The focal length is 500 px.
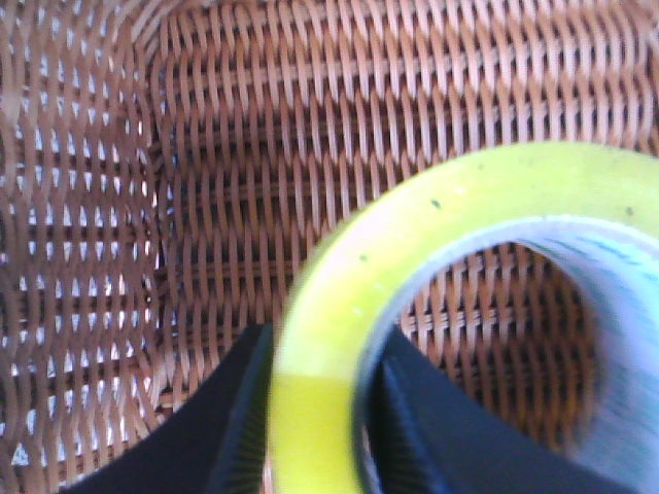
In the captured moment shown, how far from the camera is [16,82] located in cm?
14.2

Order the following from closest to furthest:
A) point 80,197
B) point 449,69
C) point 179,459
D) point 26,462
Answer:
point 179,459
point 26,462
point 80,197
point 449,69

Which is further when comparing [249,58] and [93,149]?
[249,58]

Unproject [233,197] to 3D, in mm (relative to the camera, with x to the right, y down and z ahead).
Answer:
(-35, -10, 180)

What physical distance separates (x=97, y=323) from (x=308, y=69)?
0.11 meters

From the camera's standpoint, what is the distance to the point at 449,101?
0.18 metres

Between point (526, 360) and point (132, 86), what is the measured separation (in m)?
0.17

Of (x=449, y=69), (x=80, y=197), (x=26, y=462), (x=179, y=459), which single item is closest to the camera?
(x=179, y=459)

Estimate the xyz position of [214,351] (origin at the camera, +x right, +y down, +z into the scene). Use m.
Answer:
(-0.040, 0.044, 0.173)

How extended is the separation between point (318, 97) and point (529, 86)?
0.07m

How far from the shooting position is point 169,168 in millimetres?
183

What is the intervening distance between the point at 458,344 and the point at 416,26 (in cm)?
11.4

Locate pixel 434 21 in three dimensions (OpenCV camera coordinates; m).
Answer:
(0.038, -0.074, 0.184)

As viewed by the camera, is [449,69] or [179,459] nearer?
[179,459]

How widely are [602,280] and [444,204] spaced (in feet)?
0.20

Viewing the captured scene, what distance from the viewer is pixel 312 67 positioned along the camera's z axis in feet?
0.61

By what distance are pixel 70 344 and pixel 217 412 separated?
94 mm

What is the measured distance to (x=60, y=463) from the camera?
0.453 ft

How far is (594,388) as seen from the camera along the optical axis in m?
0.15

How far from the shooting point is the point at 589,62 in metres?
0.18

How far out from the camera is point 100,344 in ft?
0.51

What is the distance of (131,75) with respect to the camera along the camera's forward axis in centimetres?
18.3

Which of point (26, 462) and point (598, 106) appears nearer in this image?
point (26, 462)
